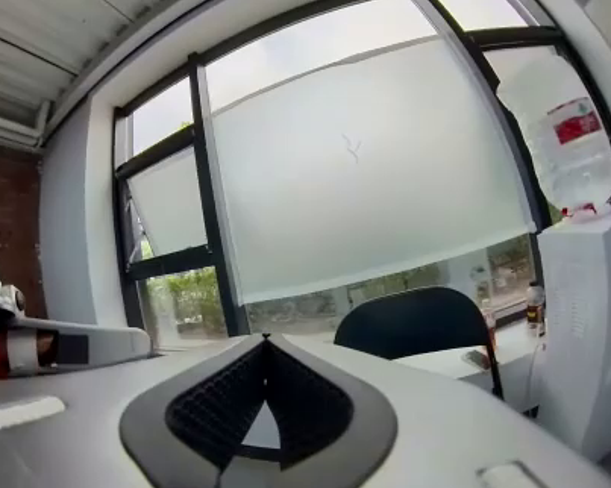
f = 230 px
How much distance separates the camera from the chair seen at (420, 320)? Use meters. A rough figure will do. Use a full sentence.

The depth of the chair seen at (420, 320) is 0.62 m.

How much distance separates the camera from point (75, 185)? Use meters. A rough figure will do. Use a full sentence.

Point (75, 185) sits 1.18 m from the camera.

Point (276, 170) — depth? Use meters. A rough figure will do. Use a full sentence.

The depth of point (276, 170) is 1.21 m.

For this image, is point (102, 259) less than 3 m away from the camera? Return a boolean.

true

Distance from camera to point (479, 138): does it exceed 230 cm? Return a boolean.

false

